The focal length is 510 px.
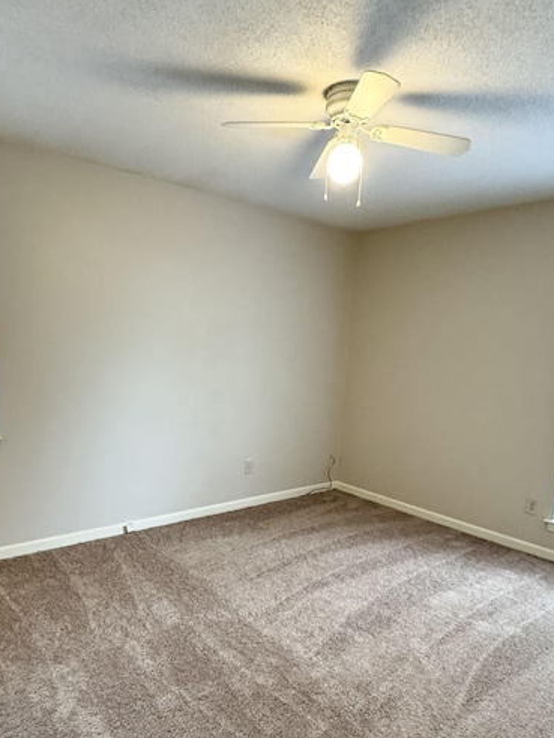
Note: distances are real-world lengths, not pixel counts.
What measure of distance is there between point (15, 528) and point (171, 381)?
148cm

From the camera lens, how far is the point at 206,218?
3931mm

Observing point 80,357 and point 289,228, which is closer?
point 80,357

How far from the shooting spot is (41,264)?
315cm

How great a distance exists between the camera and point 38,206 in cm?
314

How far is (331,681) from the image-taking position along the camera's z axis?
202 centimetres

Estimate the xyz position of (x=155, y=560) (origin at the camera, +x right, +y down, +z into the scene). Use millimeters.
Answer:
(-803, 1265, 3098)

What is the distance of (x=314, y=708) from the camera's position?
1.84 meters

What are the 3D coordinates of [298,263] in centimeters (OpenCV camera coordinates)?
(16, -84, 455)

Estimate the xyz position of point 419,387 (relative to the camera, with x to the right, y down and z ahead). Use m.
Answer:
(1.20, 0.21, 4.43)

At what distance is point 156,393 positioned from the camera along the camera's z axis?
370 cm

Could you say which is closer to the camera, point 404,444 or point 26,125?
point 26,125

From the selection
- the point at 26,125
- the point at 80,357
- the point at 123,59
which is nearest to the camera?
the point at 123,59

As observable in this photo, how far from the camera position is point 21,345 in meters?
3.06

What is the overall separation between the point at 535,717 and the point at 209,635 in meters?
1.45

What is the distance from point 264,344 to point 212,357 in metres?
0.55

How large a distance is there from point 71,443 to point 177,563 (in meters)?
1.08

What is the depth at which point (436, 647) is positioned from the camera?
92.3 inches

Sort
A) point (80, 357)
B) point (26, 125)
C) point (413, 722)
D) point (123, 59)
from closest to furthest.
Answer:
point (413, 722)
point (123, 59)
point (26, 125)
point (80, 357)

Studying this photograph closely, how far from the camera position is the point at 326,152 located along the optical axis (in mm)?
2310

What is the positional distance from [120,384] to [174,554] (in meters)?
1.24

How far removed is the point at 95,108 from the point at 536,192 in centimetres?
276
